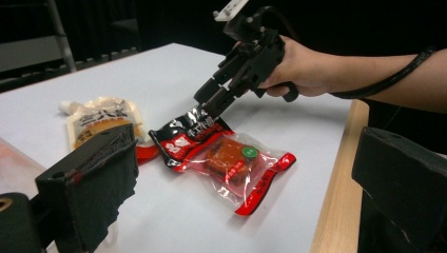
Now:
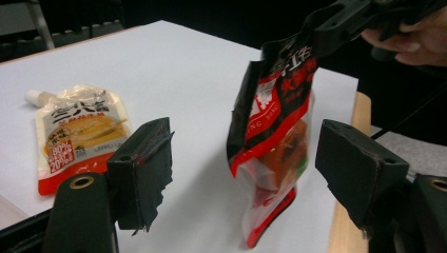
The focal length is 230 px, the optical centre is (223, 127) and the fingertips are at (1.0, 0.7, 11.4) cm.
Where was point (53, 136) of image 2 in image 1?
[81, 136]
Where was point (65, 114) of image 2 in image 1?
[91, 119]
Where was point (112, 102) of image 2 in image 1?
[130, 110]
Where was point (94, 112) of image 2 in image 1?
[115, 117]
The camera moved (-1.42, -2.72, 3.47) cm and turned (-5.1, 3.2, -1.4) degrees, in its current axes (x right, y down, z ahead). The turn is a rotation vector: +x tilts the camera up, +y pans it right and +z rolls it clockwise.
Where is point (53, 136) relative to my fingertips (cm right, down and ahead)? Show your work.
Same point in image 1: (81, 136)
Lens distortion: small
Without the rotation = (81, 136) rotated by (5.1, -3.2, 1.4) degrees = (62, 112)
Shift in y = 112 - 136 = -24 px
Pixels from centre = 112 - 127 = -15 px
Depth = (focal length * move down - pixels from centre * move ahead) / shift = (230 * (-2.72) - (-15) * 3.47) / (-24) = (-625.6 - (-52.05)) / (-24) = -573.55 / (-24) = 23.9 cm
Right of the camera ~ -17.9 cm
Down from the camera ~ 1.0 cm
From the fingertips = (right, down, depth) - fingertips = (-17.9, 1.0, 23.9) - (1.0, 0.7, 11.4) = (-18.9, 0.3, 12.5) cm
Is that point where the fingertips would close? no
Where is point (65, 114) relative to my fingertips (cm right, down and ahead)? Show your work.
Same point in image 1: (91, 119)
Lens distortion: small
Without the rotation = (91, 119) rotated by (5.1, -3.2, 1.4) degrees = (73, 94)
Shift in y = 94 - 114 = -20 px
Pixels from centre = 94 - 127 = -33 px
Depth = (focal length * move down - pixels from centre * move ahead) / shift = (230 * (-2.72) - (-33) * 3.47) / (-20) = (-625.6 - (-114.51)) / (-20) = -511.09 / (-20) = 25.6 cm
Right of the camera ~ -17.8 cm
Down from the camera ~ -1.4 cm
From the fingertips = (right, down, depth) - fingertips = (-17.8, -1.4, 25.6) - (1.0, 0.7, 11.4) = (-18.8, -2.1, 14.2) cm
Is that point where the fingertips would close? no
